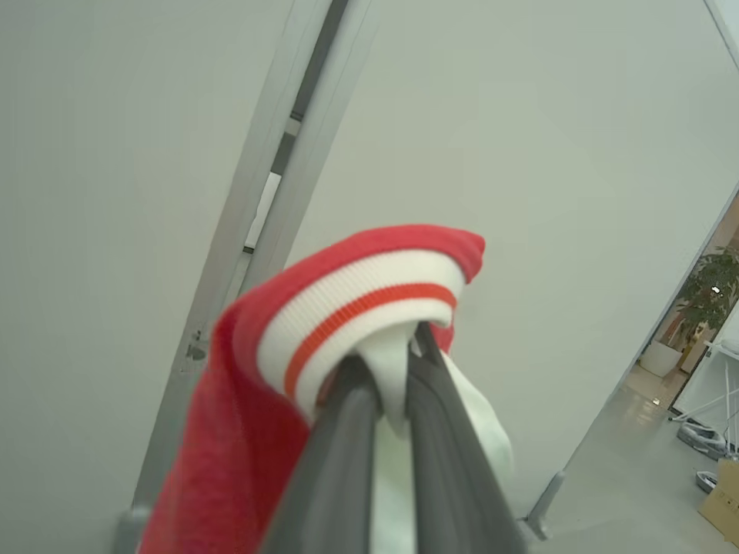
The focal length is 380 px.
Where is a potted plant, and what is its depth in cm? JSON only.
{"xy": [717, 279], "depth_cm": 342.1}
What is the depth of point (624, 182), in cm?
64.4
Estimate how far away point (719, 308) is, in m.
3.356
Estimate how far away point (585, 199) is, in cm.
61.6
